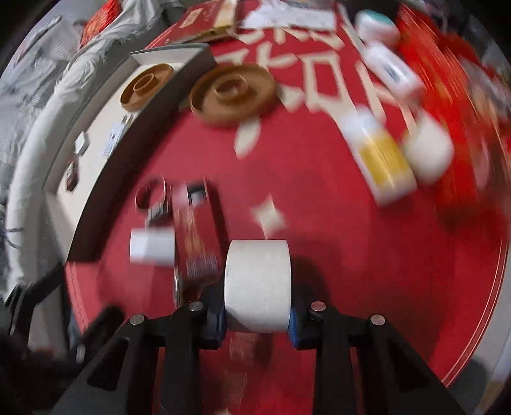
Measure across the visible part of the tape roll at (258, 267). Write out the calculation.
Actual size ≈ 2.9 cm
Opposite edges: (224, 286), (291, 286)
Size in pixels = 291 - 224 = 67 px
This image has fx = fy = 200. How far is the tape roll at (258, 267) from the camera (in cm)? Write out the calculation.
Distance = focal length · actual size / size in pixels = 200 · 2.9 / 67 = 8.7 cm
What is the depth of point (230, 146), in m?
0.155
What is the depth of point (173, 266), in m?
0.132
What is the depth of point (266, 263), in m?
0.087
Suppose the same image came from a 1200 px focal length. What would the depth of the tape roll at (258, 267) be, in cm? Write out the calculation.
Distance = focal length · actual size / size in pixels = 1200 · 2.9 / 67 = 51.9 cm
